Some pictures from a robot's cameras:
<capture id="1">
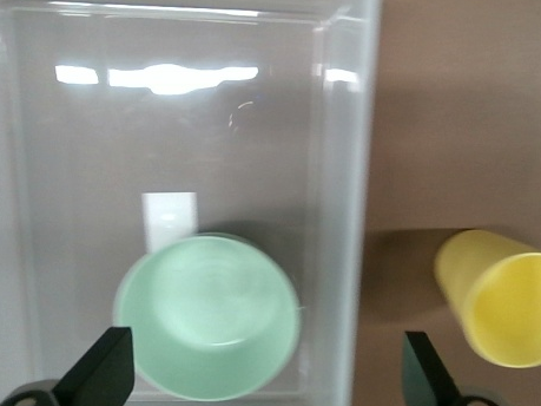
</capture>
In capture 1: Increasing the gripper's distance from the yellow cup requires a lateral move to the left.
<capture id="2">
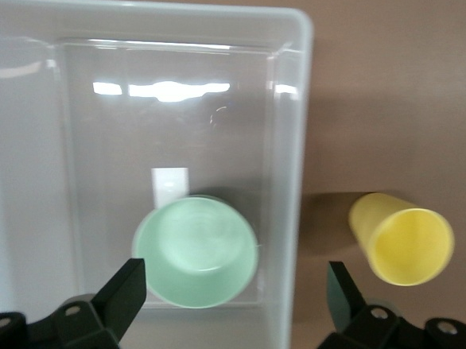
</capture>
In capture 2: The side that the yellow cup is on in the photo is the right.
